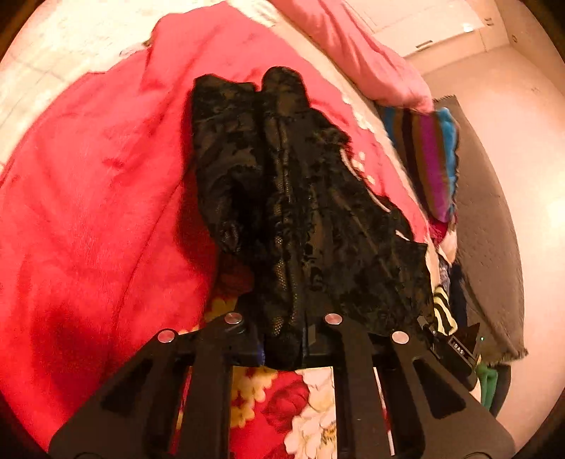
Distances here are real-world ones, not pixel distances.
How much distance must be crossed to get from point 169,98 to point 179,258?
11.7 cm

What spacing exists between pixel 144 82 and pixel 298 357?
0.191 metres

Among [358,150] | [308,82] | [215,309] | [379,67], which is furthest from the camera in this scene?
[379,67]

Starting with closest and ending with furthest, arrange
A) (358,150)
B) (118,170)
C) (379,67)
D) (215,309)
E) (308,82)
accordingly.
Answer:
(118,170) < (215,309) < (308,82) < (358,150) < (379,67)

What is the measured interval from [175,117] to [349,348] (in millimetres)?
171

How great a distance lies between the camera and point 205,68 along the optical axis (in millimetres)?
150

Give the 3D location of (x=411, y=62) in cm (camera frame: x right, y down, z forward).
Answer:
(150.1, -189.0, 165.0)

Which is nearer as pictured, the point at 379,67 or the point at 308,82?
the point at 308,82

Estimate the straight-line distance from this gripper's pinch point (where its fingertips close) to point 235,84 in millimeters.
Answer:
153

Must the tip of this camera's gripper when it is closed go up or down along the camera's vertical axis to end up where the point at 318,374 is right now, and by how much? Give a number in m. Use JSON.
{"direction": "down", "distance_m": 0.111}

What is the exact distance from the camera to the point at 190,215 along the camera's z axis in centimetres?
12.6

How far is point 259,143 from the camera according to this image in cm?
12.2

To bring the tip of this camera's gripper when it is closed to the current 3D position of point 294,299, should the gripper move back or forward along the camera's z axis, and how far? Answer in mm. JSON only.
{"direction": "back", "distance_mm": 48}

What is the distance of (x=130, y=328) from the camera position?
0.083 metres

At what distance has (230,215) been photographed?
0.117m

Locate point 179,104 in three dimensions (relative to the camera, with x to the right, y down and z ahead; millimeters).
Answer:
(-78, -92, 134)

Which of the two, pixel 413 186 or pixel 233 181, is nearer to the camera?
pixel 233 181

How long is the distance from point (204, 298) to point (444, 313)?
2.691ft

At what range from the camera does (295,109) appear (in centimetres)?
14.2

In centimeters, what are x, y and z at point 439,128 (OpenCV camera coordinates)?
(50.8, -31.1, 51.2)

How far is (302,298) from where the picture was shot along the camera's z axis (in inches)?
3.30

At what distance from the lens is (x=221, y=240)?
0.389ft

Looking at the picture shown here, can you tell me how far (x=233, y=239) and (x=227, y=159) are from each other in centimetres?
4.5

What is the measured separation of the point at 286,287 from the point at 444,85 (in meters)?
2.886

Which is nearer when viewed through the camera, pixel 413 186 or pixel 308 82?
pixel 308 82

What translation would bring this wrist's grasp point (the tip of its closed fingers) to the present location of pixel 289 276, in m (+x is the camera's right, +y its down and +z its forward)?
(0.003, -0.014, -0.042)

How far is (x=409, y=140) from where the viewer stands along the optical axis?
0.634 metres
